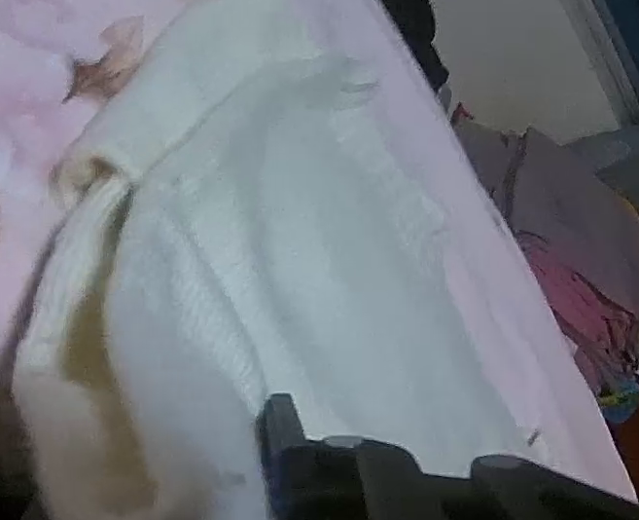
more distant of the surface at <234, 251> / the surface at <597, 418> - the surface at <597, 418>
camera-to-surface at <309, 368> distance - 18 cm
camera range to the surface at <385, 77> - 37 cm
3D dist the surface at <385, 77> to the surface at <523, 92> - 168 cm
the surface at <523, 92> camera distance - 192 cm
